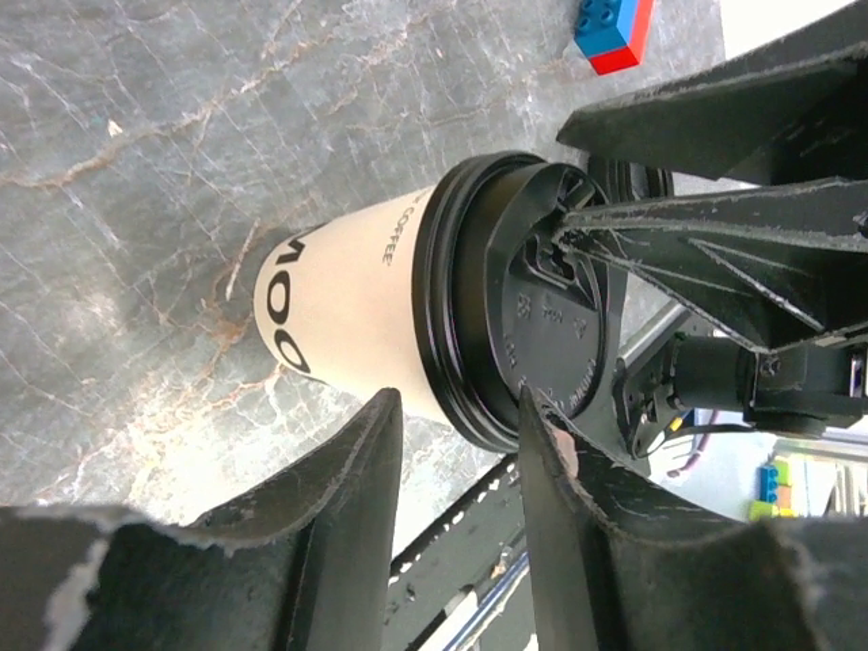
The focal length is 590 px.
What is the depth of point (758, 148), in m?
0.18
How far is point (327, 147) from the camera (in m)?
0.25
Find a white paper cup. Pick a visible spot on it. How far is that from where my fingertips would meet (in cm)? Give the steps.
Where the fingertips would meet: pixel (457, 400), depth ≈ 14.9 cm
White paper cup: pixel (418, 299), depth ≈ 14.5 cm
Forward = object depth - fingertip depth = 14.5 - 14.9 = -0.4 cm
Right of the fingertips ≈ -1.0 cm
Down from the fingertips ≈ -2.6 cm
Distance = √(forward² + right² + down²) = √((-0.4)² + (-1.0)² + (-2.6)²) = 2.8 cm
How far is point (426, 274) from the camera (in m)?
0.14
